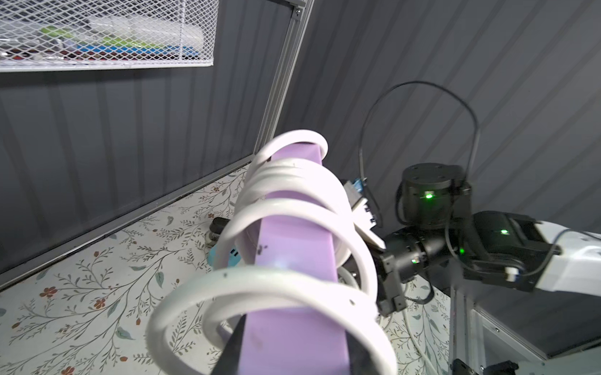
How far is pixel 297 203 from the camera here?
0.099 m

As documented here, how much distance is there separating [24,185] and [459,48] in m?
0.809

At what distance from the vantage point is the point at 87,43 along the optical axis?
0.242m

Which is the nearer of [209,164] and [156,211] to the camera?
[156,211]

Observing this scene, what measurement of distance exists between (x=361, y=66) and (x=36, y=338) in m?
0.780

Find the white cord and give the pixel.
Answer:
(283, 212)

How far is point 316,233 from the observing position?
0.101m

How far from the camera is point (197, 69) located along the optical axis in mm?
488

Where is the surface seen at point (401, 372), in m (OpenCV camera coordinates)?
(0.202, 0.348, 0.493)

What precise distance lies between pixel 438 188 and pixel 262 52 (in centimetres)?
53.9

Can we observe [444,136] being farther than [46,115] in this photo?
Yes

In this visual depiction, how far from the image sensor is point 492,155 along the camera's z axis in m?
0.564

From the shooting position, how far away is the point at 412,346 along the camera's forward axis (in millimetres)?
541

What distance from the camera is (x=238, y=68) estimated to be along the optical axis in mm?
581

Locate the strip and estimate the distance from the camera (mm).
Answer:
(294, 242), 97 mm

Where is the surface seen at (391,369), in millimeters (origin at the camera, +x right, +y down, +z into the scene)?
(27, 51, 74)

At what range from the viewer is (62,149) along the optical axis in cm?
35.8

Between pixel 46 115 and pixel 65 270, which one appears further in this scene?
pixel 65 270

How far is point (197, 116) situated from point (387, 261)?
0.494 meters
